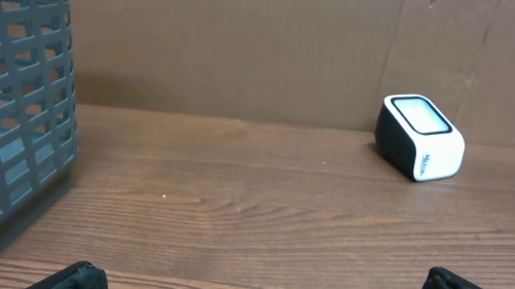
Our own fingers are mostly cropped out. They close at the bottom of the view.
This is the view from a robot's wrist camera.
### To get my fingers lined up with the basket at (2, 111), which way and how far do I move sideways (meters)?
0.206 m left to line up with the basket at (2, 111).

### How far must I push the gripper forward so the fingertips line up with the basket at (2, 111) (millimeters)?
184 mm in the pointing direction.

